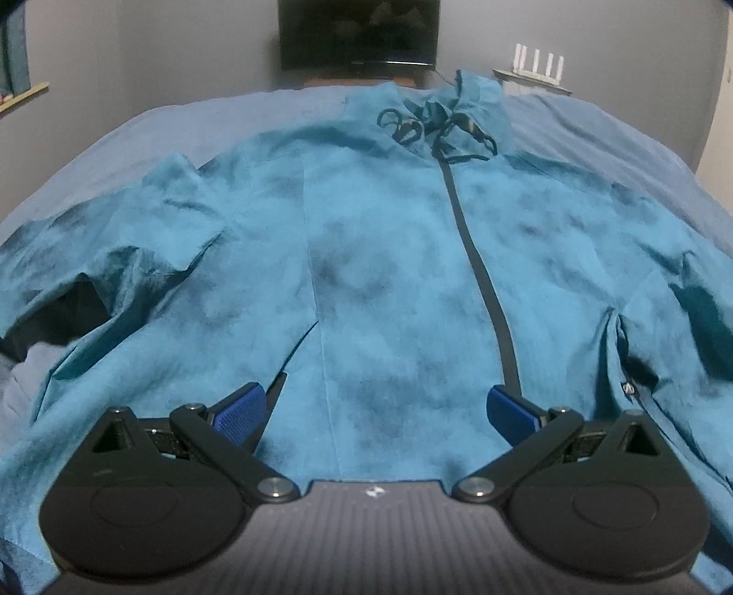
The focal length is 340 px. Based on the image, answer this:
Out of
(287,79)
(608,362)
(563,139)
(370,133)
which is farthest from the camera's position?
(287,79)

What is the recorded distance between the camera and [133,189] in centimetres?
35.1

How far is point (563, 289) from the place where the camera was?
30.0 centimetres

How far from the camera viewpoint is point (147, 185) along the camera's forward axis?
1.183ft

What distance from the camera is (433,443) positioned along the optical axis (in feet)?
0.679

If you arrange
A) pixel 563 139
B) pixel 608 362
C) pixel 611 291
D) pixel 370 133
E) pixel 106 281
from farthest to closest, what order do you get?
pixel 563 139
pixel 370 133
pixel 611 291
pixel 608 362
pixel 106 281

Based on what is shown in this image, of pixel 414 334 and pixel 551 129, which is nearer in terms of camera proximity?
pixel 414 334

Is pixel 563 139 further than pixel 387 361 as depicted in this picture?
Yes

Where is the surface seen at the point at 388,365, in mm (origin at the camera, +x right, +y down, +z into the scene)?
(10, 42, 243)

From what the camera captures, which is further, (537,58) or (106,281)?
(537,58)

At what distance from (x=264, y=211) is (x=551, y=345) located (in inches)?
12.38

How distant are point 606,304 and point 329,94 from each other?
2.640 feet

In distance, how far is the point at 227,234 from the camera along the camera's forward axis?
31.5 centimetres

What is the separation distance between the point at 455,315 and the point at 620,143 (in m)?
0.767

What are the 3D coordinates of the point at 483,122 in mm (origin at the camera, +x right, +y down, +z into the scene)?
(185, -311, 498)

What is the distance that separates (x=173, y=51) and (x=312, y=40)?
100.9 cm

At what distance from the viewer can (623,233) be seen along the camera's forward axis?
372mm

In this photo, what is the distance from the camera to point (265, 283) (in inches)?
11.06

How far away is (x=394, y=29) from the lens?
130.0 centimetres

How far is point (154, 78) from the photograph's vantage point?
1553 mm

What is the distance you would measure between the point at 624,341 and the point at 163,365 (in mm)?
370

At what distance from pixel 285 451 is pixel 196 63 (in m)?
2.355

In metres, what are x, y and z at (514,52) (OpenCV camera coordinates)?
(0.792, -1.439, 1.421)
